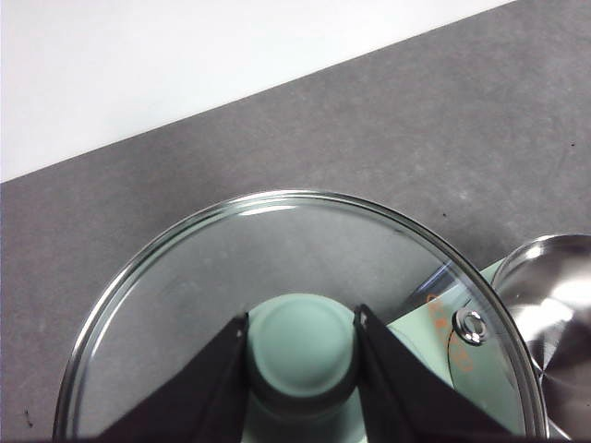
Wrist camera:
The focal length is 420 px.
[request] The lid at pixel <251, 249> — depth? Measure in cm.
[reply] Estimated at 17cm.
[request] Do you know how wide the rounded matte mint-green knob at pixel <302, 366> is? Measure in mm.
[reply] About 26mm.
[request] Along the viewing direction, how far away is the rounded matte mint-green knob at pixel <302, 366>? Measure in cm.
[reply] Close to 10cm.
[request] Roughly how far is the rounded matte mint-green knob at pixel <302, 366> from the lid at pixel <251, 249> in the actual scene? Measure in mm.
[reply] I get 76mm.
